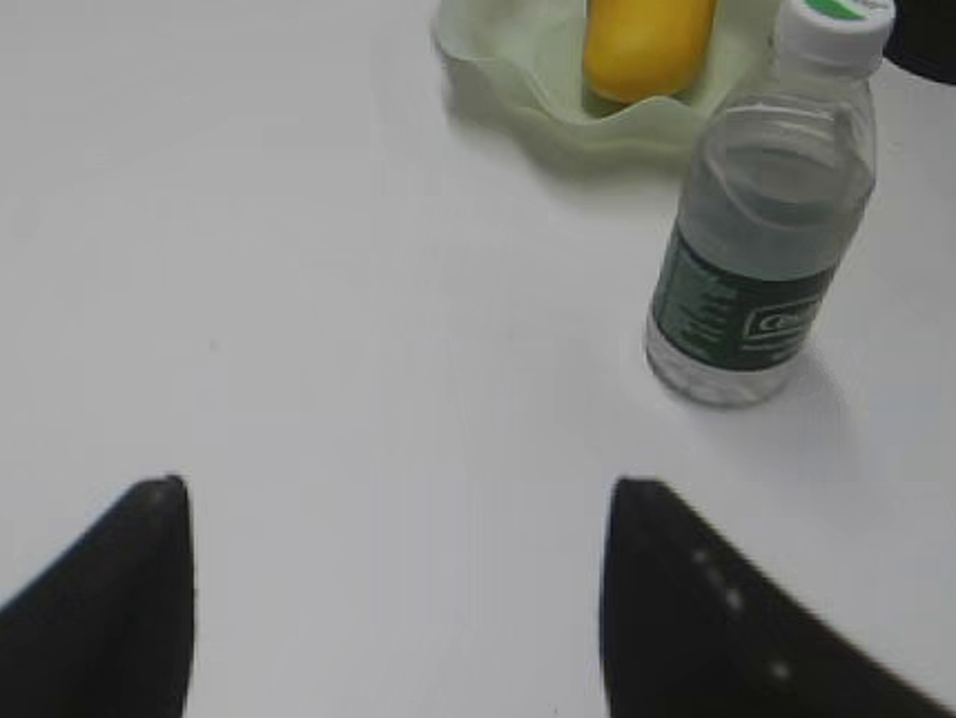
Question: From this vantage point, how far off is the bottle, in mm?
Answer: 351 mm

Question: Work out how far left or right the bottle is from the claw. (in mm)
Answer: right by 127 mm

